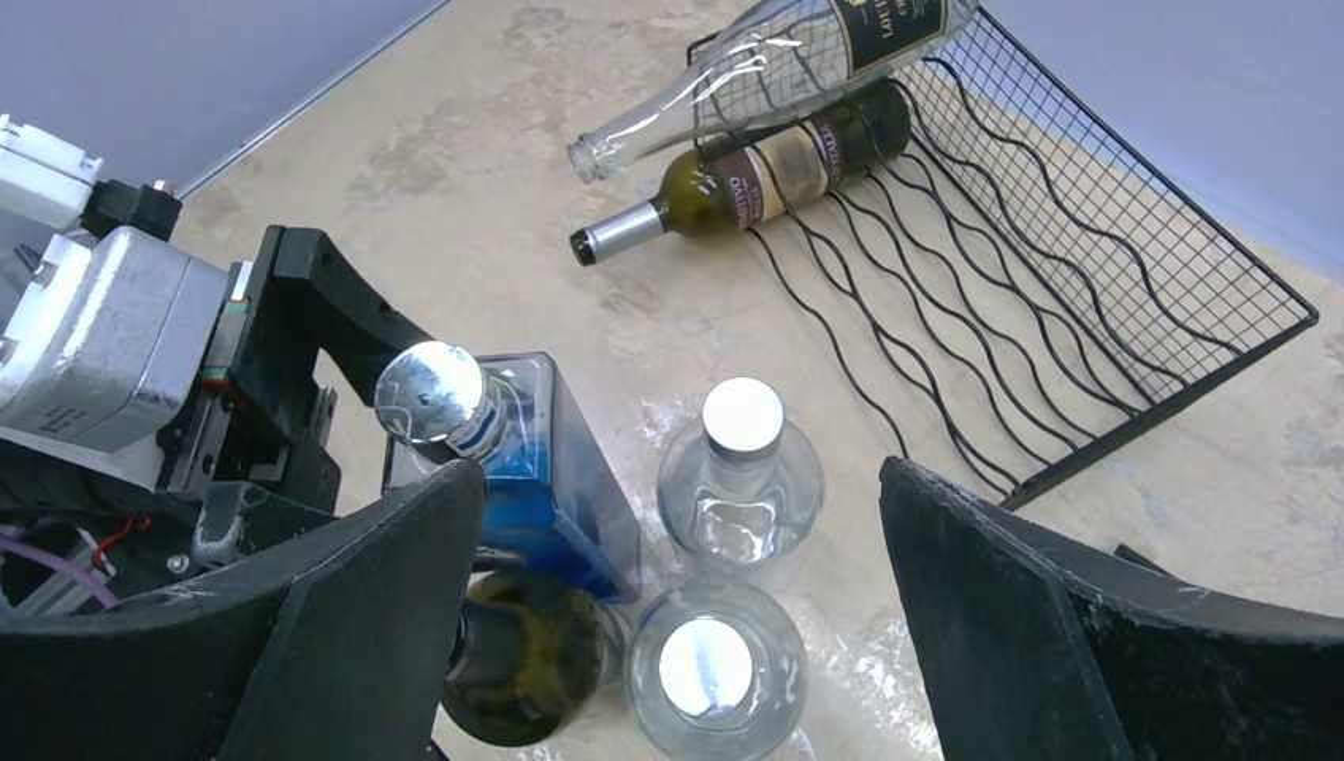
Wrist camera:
The width across the chrome cap at (744,408) works out to 3.2 cm.
Measured point to point, the rack at (1065,305) and the blue bottle at (487,408) are 49.9 cm apart.
Depth-wise, of the rack and the chrome cap at (744,408), the nearer is the chrome cap.
Between the wine bottle at (725,178) and the blue bottle at (487,408), the one closer to the camera is the blue bottle.
